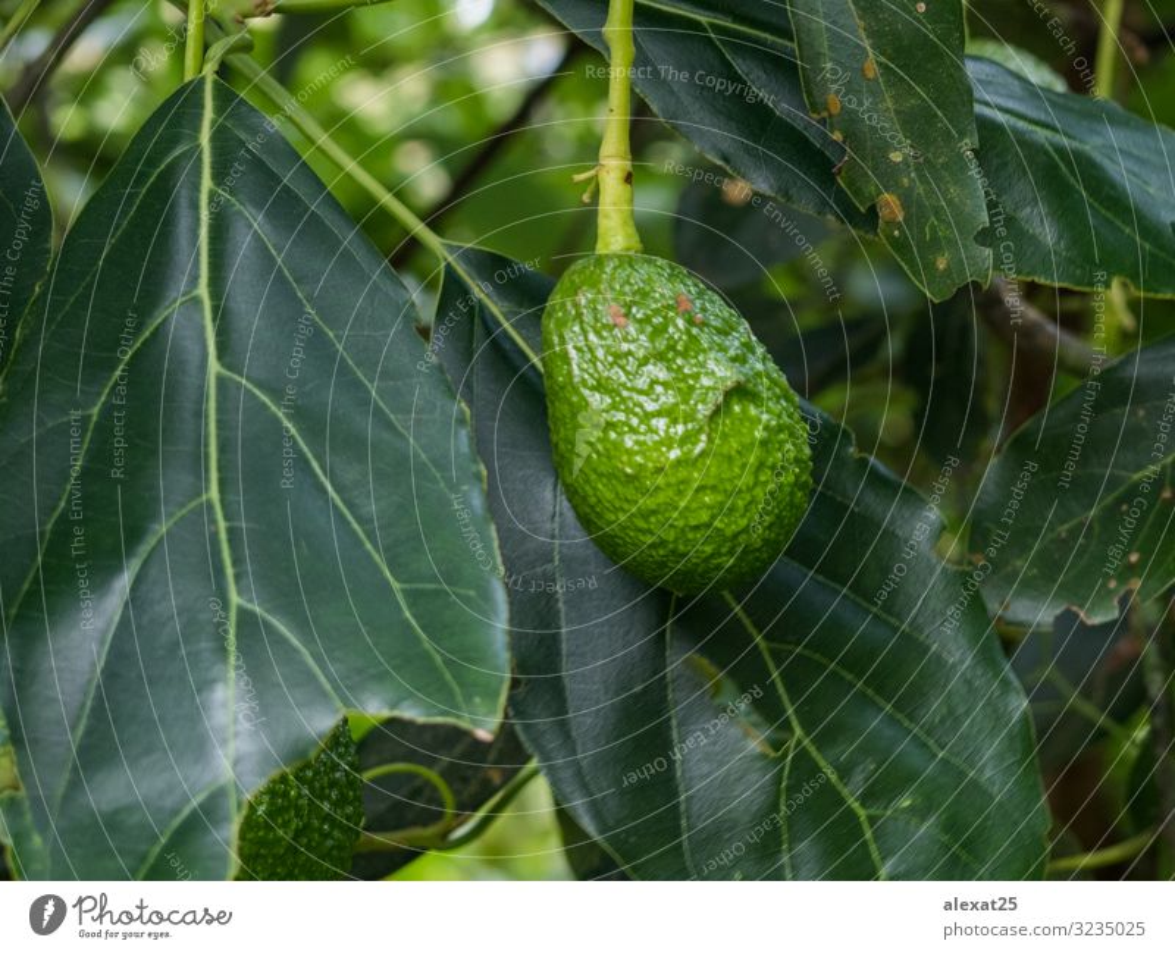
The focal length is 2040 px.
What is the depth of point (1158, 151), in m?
0.620
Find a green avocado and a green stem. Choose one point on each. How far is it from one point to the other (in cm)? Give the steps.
Green avocado: pixel (671, 423), depth ≈ 48.2 cm
Green stem: pixel (373, 190), depth ≈ 52.4 cm
Difference across the image ≈ 9.6 cm
Depth difference = 52.4 - 48.2 = 4.2 cm
Straight-line distance = √(difference across the image² + depth difference²) = √(9.6² + 4.2²) = 10.5 cm
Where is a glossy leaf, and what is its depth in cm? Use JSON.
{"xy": [751, 674], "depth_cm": 55.0}
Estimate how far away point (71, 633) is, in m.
0.467
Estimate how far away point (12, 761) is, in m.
0.459
